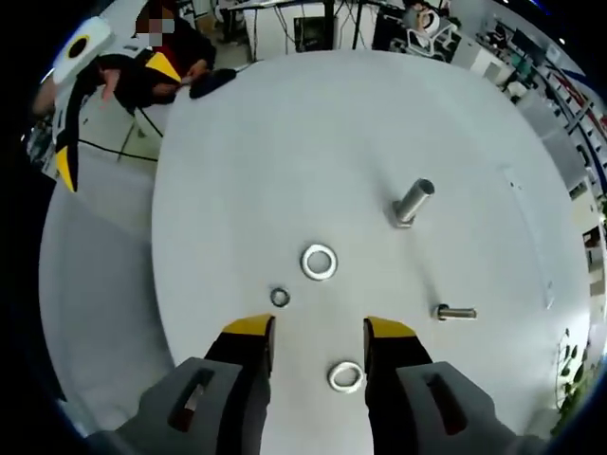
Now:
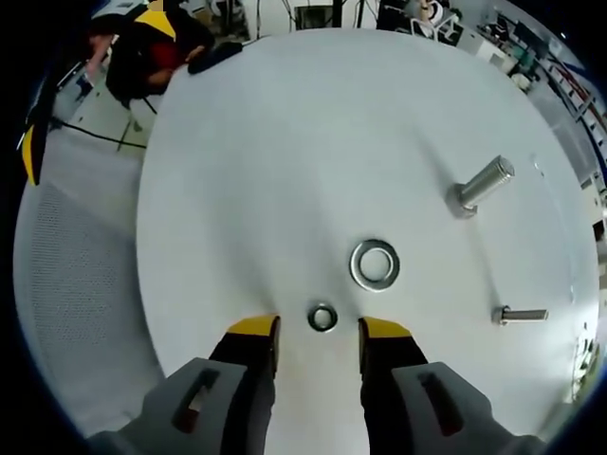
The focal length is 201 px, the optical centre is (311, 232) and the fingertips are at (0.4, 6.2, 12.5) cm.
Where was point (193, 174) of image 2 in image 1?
[196, 192]
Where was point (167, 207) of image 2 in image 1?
[176, 216]
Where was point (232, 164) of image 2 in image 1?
[224, 185]
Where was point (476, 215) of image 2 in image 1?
[413, 227]
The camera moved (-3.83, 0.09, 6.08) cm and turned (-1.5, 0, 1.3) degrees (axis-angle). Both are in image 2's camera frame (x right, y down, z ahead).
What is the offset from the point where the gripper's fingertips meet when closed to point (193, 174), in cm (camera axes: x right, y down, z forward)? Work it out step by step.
In image 1: (196, 192)
Lens distortion: too large to triangulate
Depth by eye ≈ 16.2 cm
Right of the camera ≈ -11.1 cm
Down from the camera ≈ -5.4 cm
Offset = (right, down, depth) - fingertips = (-11.1, -5.4, 16.2) - (0.4, 6.2, 12.5) = (-11.5, -11.6, 3.7) cm
If I closed now, would that point be between the fingertips? no
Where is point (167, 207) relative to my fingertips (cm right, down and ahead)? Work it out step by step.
In image 1: (176, 216)
Lens distortion: too large to triangulate
Depth by eye ≈ 15.4 cm
Right of the camera ≈ -13.6 cm
Down from the camera ≈ -2.4 cm
Offset = (right, down, depth) - fingertips = (-13.6, -2.4, 15.4) - (0.4, 6.2, 12.5) = (-14.0, -8.6, 2.9) cm
If I closed now, would that point be between the fingertips? no
